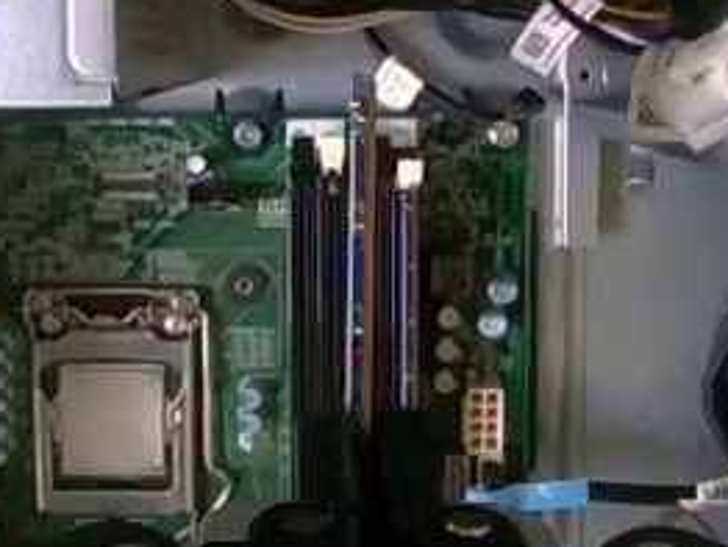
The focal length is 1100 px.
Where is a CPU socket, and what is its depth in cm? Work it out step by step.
Location: (118, 348)
Opposite edges: (34, 401), (204, 401)
Span in pixels = 204 - 34 = 170 px
Real span: about 4.8 cm
Depth = focal length * real span / span in pixels = 1100 * 4.8 / 170 = 31.1 cm
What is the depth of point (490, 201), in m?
0.313
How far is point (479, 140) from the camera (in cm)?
31.2
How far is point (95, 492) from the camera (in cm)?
31.5
